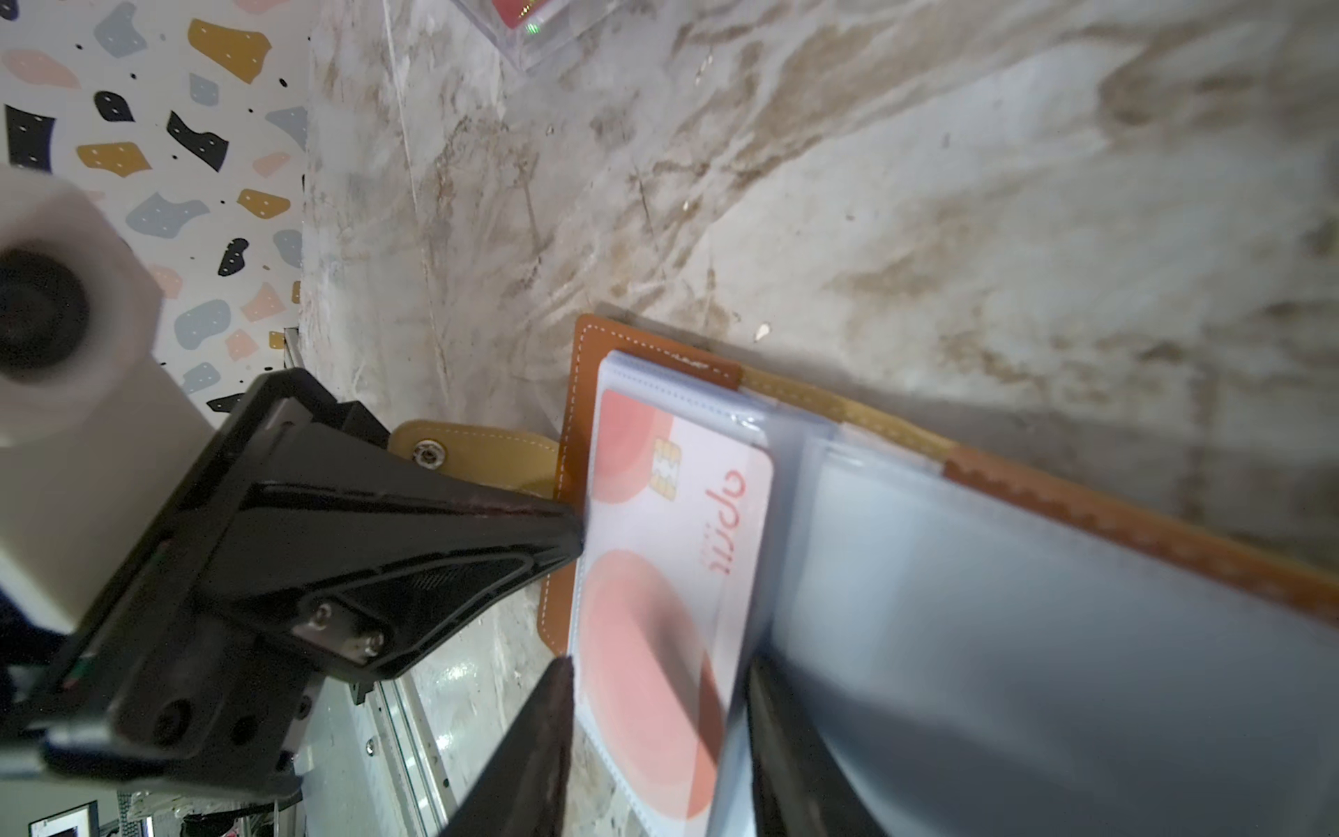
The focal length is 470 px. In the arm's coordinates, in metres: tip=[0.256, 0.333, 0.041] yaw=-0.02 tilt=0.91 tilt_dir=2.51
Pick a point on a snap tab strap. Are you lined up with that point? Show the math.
Snap tab strap: at (470, 455)
Where the gripper would land if lowered vertically: (674, 670)
Gap right in the image: about -0.076 m
Gap up in the image: about 0.038 m
Image right, in the arm's axes = (cos(yaw), sin(yaw)) = (cos(-0.02), sin(-0.02)) = (1.000, -0.020)
Image up, in the arm's axes = (-sin(yaw), cos(yaw)) = (0.020, 1.000)
Move = gap right * image right + gap up * image up = -0.076 * (1.000, -0.020) + 0.038 * (0.020, 1.000) = (-0.075, 0.040) m
Goal = tip + move = (0.256, 0.333) + (-0.075, 0.040) = (0.181, 0.373) m
Length of the move = sqrt((-0.075)^2 + 0.040^2) = 0.085 m
Lined up (within 0.02 m)? 0.085 >= 0.02, so no
